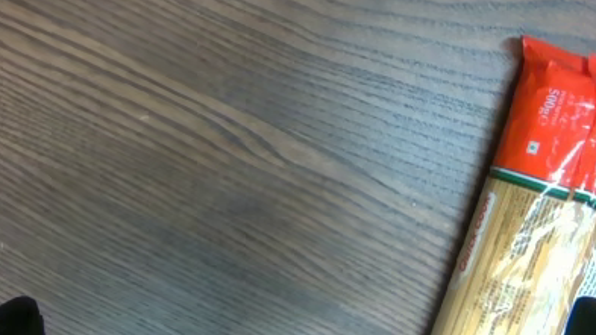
<question>Pixel [155, 284] — depth? Roughly is fine.</question>
<answer>About 0.26m</answer>
<question>Distance, pixel [87, 56] to pixel [337, 9]? Roughly is fine.</question>
<answer>About 0.13m</answer>
<question>Let me know the depth of pixel [76, 299]. Roughly is fine.</question>
<answer>About 0.26m</answer>
